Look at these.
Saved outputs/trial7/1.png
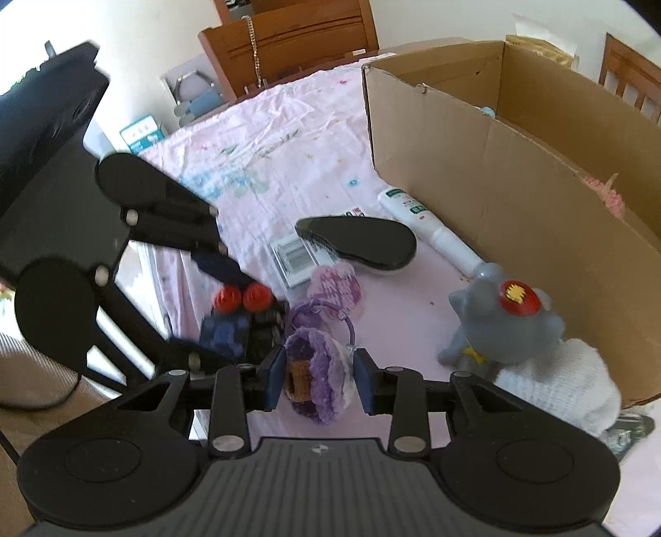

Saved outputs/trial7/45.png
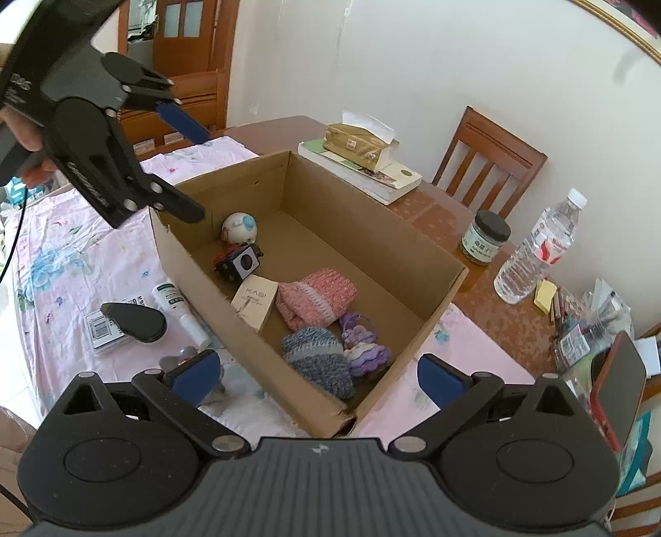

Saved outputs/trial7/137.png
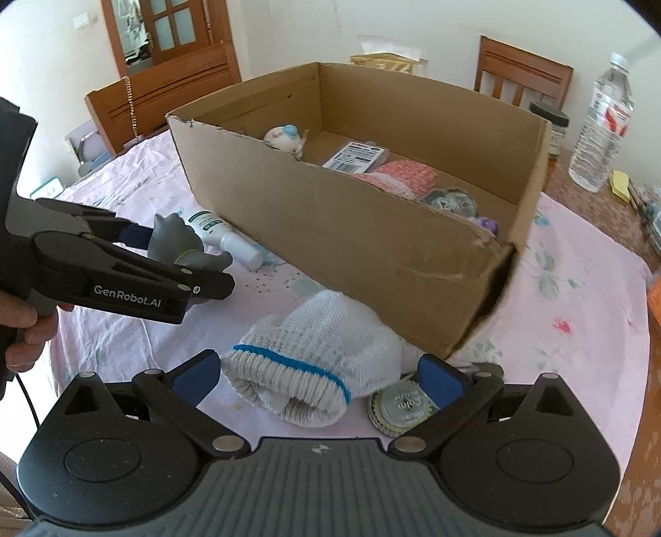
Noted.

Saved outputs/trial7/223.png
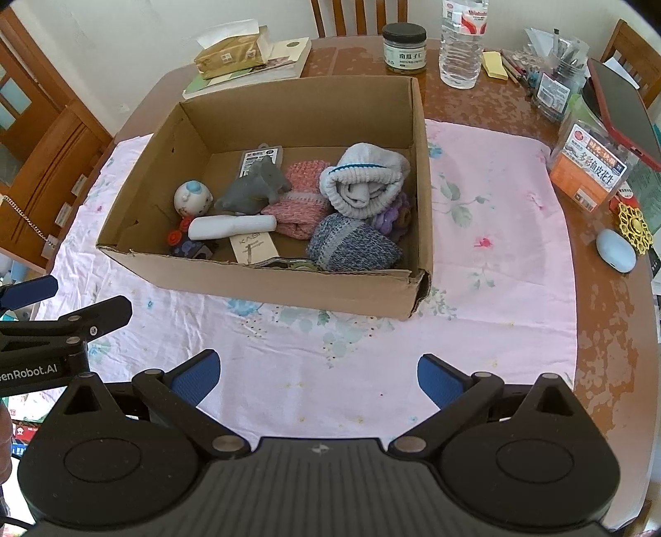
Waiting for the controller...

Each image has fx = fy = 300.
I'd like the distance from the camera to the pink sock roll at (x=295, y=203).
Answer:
~11.8 inches
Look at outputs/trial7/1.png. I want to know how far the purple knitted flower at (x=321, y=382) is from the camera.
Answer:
~5.2 inches
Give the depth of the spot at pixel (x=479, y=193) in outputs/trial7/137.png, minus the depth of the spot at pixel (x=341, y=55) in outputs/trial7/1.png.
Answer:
-11.0 inches
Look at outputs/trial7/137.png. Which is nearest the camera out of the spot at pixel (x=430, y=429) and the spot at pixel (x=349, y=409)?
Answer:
the spot at pixel (x=430, y=429)
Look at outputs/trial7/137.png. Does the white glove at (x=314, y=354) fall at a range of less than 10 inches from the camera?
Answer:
yes
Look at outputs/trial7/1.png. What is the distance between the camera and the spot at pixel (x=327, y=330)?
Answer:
~7.6 inches
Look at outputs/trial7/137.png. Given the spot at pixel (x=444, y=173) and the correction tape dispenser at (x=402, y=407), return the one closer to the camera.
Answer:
the correction tape dispenser at (x=402, y=407)
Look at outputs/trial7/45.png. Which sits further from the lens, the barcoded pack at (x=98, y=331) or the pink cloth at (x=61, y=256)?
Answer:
the pink cloth
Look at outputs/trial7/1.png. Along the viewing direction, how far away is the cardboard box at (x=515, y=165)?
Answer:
~4.9 inches
